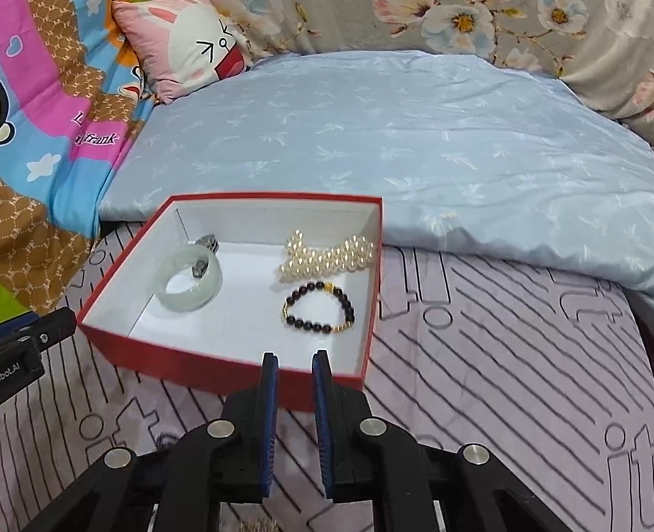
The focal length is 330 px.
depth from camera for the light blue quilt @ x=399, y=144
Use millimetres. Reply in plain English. The light blue quilt @ x=399, y=144 sits about 445 mm away.
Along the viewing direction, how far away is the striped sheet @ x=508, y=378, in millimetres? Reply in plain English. Its depth is about 228 mm.
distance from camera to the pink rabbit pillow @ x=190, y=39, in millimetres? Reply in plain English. Close to 689 mm.
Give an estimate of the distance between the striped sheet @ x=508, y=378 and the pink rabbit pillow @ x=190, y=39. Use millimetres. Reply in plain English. About 968 mm apart.
